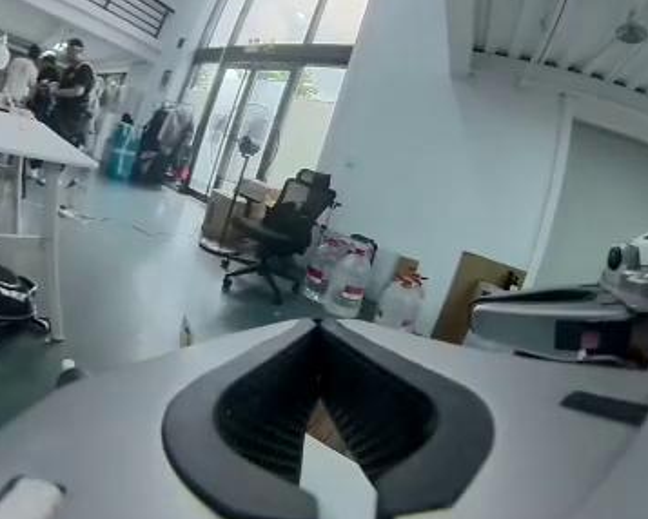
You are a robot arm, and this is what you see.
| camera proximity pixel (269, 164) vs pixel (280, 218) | pixel (280, 218) |
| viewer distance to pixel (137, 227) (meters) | 2.14 |
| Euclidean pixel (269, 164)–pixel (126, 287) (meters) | 2.47 |
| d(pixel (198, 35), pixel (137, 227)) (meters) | 3.89 |
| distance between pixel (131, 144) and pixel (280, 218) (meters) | 2.90 |
